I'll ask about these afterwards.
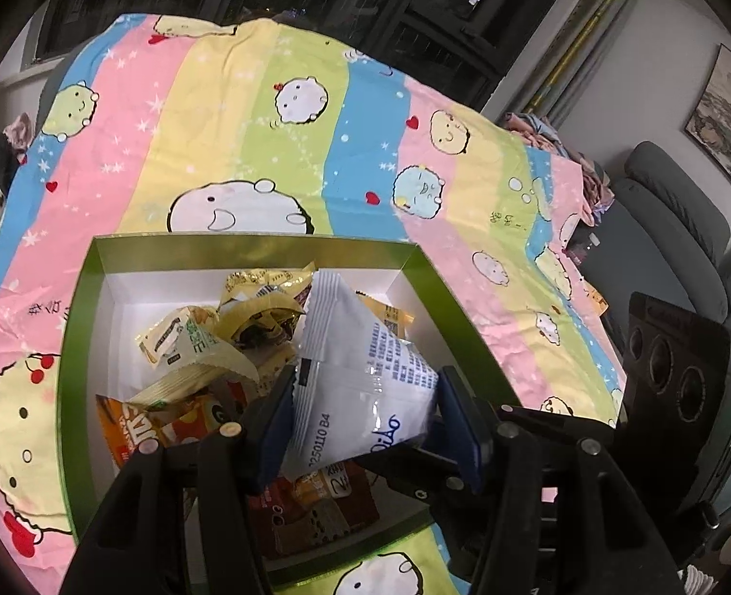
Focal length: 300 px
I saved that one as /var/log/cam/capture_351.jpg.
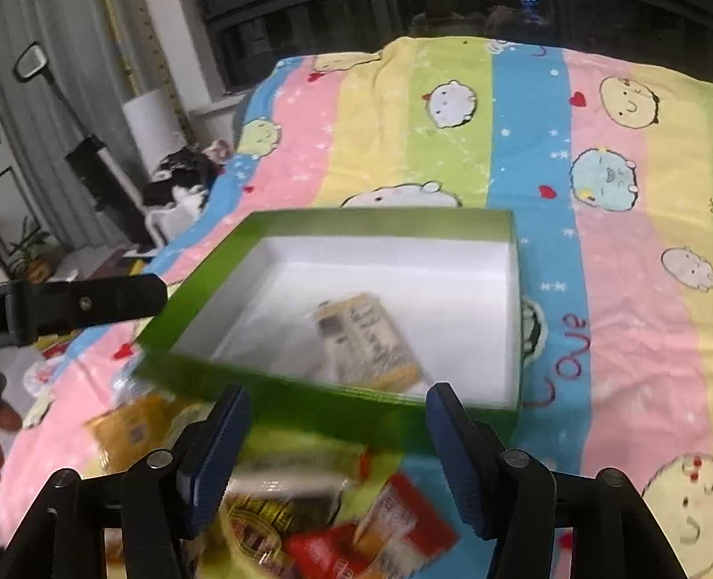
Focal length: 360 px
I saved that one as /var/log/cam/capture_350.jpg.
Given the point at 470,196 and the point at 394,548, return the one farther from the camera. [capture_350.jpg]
the point at 470,196
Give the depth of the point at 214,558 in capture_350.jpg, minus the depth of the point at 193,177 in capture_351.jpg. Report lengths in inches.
-4.9 inches
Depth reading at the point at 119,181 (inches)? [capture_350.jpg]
approximately 42.2 inches
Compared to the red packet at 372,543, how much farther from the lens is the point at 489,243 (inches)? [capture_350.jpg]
approximately 6.3 inches
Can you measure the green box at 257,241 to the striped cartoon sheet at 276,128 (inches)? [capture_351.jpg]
approximately 9.1 inches
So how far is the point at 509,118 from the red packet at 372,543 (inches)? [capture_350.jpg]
approximately 20.1 inches
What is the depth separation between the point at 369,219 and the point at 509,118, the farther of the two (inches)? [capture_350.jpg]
approximately 3.7 inches
